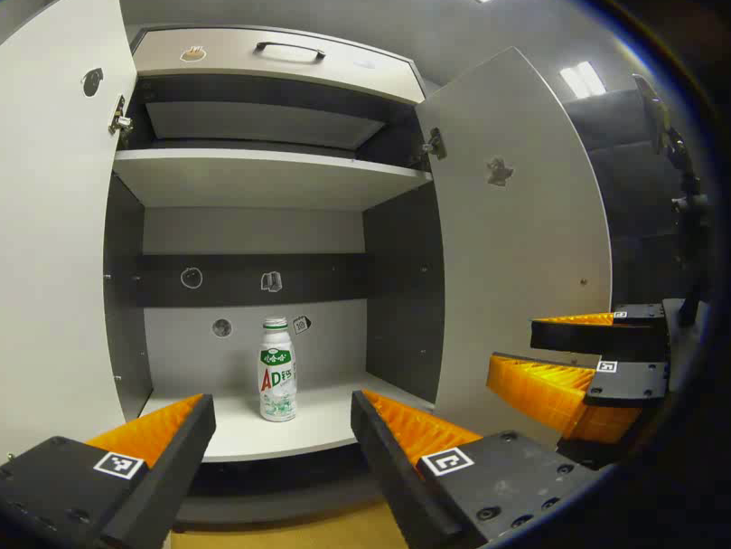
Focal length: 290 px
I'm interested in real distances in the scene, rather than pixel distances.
Point (x=140, y=167) to point (x=329, y=269), how far? A rough figure will do. Answer in a sentence. The segment joining point (x=140, y=167) and point (x=329, y=269) has a length of 460 millimeters.
Estimate, in the real 3D scene, the distance from point (x=197, y=312) to point (x=254, y=203). A rough figure will do. Tell me briefly. The estimated distance from point (x=254, y=203) to point (x=197, y=312) is 291 millimeters.
What's the depth of point (x=482, y=307) in this frame? A rough figure will do. Tell me briefly. Point (x=482, y=307) is at a depth of 411 millimeters.
Please report the distance between the lens and point (x=457, y=408). A rough figure will do. Tell me briefly. Along the camera's viewing axis, point (x=457, y=408) is 427 millimeters out.
Of the two, point (x=329, y=269) and point (x=318, y=164), which is closest to the camera? Answer in a sentence. Comparing point (x=329, y=269) and point (x=318, y=164), the smaller distance from the camera belongs to point (x=318, y=164).
Distance of point (x=254, y=203) from the lens? A rough figure will do. Answer in a sentence. From the viewpoint of this photo, point (x=254, y=203) is 550 millimeters away.
How far does point (x=140, y=167) lie from the point of view of this shot? A rough figure will do. Tell me briefly. Point (x=140, y=167) sits 287 millimeters from the camera.
